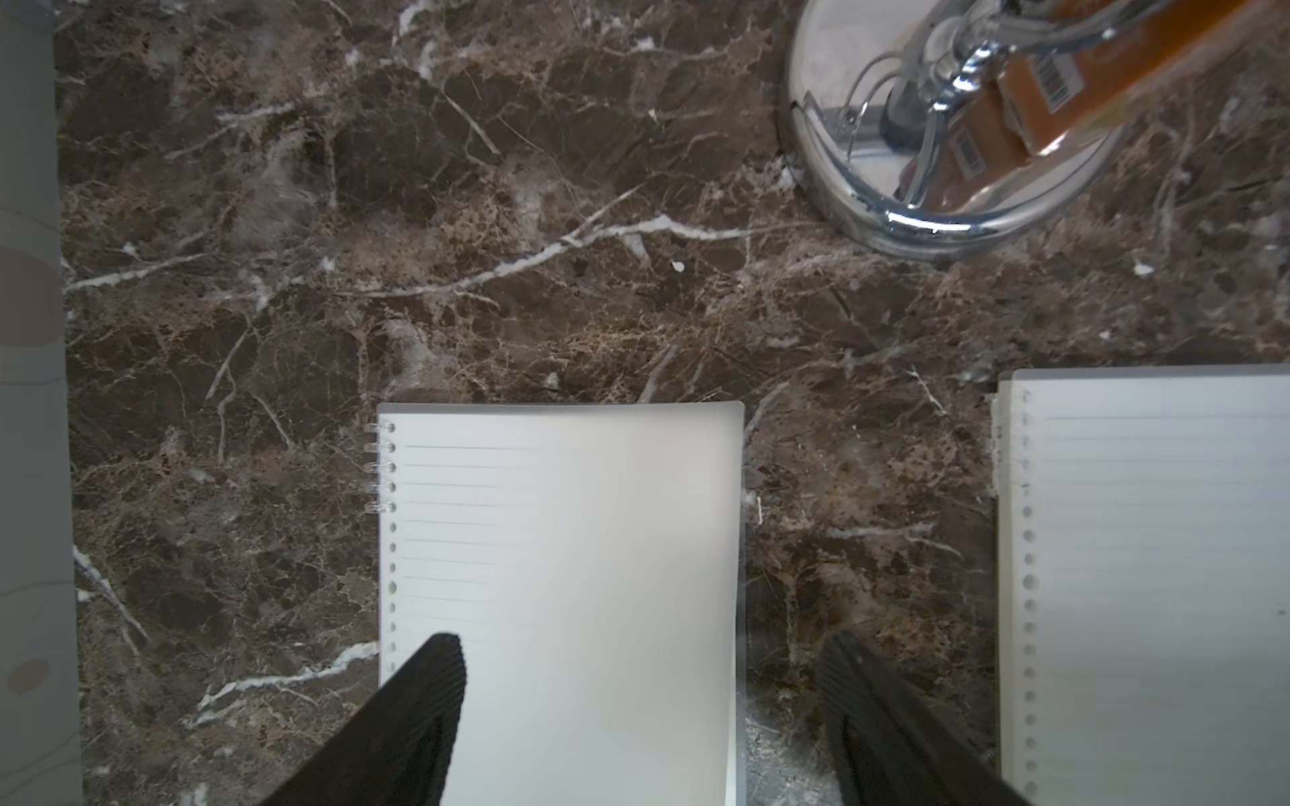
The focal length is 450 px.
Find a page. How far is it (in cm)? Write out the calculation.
Position in the image: (562, 524)
Edges: (382, 604), (735, 604)
Span in pixels = 735 − 382 = 353 px
Real span ≈ 18.1 cm
Depth = focal length × real span / span in pixels = 450 × 18.1 / 353 = 23.1 cm
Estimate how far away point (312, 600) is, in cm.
24.3
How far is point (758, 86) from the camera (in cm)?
22.0
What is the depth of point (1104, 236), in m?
0.202
